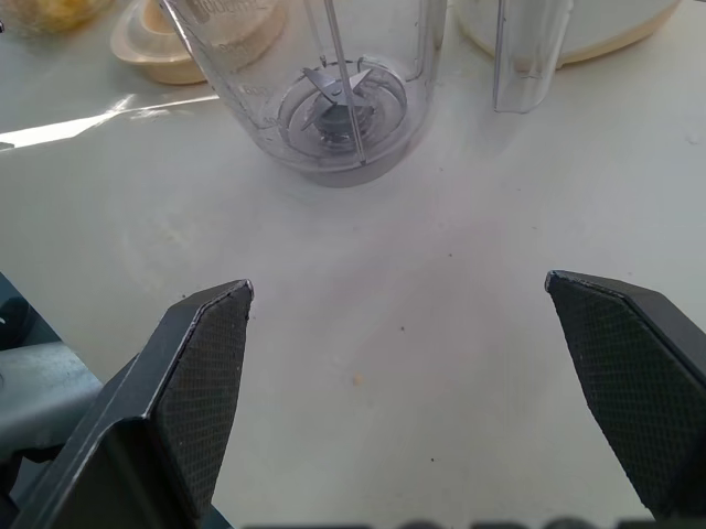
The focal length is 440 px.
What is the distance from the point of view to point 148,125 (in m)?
0.305

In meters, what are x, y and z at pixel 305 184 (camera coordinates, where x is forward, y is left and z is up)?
(0.249, 0.024, 0.044)

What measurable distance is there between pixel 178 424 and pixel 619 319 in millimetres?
73

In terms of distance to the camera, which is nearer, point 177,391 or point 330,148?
point 177,391

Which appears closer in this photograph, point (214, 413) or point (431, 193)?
point (214, 413)

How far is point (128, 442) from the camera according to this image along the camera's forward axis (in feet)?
0.184

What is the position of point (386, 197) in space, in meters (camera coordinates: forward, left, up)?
(0.232, -0.021, 0.034)

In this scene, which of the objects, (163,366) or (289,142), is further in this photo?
(289,142)

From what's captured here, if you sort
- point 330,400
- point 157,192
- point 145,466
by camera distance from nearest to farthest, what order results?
point 145,466 < point 330,400 < point 157,192

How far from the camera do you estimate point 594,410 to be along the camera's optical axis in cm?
8.5

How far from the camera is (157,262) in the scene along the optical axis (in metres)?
0.246

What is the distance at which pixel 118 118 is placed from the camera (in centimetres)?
31.4

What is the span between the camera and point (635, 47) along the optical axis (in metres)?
0.250

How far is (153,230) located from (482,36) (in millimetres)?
216

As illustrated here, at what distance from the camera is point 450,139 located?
0.795ft

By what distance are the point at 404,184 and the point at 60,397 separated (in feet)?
1.140

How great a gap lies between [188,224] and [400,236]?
0.410ft

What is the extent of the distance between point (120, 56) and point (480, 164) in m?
0.267

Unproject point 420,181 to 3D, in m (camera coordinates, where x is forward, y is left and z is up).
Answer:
(0.233, -0.039, 0.043)

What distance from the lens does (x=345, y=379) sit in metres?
0.187

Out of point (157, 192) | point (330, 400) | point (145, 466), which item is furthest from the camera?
point (157, 192)

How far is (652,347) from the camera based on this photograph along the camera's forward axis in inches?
2.62

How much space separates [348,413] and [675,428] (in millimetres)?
132
